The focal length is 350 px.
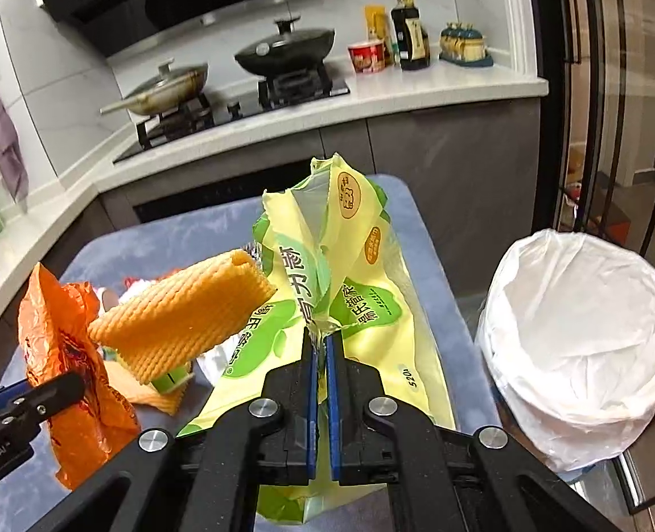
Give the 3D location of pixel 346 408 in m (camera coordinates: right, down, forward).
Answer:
(0.005, 0.035, 0.082)

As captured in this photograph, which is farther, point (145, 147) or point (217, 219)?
point (145, 147)

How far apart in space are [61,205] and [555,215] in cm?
154.0

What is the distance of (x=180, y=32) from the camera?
1.074 metres

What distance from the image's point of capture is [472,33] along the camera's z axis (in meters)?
0.874

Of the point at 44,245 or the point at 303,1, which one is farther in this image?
the point at 303,1

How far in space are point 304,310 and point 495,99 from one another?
90.8 cm

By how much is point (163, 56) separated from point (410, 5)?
969mm

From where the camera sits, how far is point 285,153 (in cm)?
86.3

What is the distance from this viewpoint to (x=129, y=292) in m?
0.393

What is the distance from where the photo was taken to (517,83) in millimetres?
735

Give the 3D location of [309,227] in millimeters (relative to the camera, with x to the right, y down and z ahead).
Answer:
(-7, -16, 141)

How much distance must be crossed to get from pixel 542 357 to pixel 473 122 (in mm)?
631

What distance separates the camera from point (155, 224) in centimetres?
64.5

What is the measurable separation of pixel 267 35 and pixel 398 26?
518mm

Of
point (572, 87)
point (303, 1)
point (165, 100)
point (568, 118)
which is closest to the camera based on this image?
point (572, 87)

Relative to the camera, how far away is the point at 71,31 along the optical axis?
0.827 meters

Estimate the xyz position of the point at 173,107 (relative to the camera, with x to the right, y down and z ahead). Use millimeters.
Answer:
(-499, -509, 985)

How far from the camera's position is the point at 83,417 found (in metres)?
0.159

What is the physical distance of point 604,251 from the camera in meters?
0.352

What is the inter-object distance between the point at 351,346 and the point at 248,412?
53 mm

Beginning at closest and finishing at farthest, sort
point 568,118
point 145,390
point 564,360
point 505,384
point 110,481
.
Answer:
point 110,481, point 505,384, point 145,390, point 564,360, point 568,118
